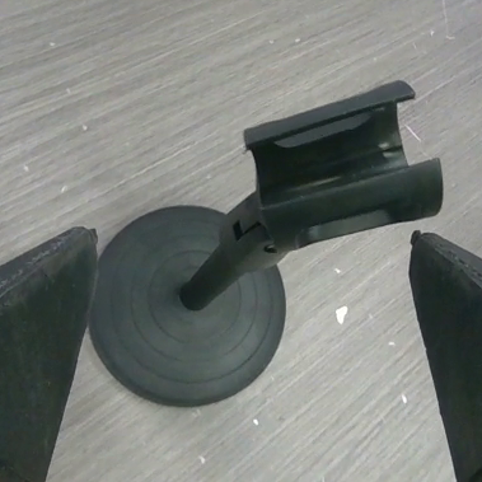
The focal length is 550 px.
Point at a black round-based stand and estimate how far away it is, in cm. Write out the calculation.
Location: (185, 355)
Opposite edges: (112, 239), (253, 379)
Span in pixels = √((253 - 112)² + (379 - 239)²) = 199 px
Real span ≈ 11.0 cm
Distance from the camera = focal length × real span / span in pixels = 550 × 11.0 / 199 = 30.4 cm
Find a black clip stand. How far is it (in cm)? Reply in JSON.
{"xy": [188, 296], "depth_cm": 28.8}
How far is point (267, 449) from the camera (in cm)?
30.0
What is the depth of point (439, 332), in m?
0.126
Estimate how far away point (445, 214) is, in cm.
39.5
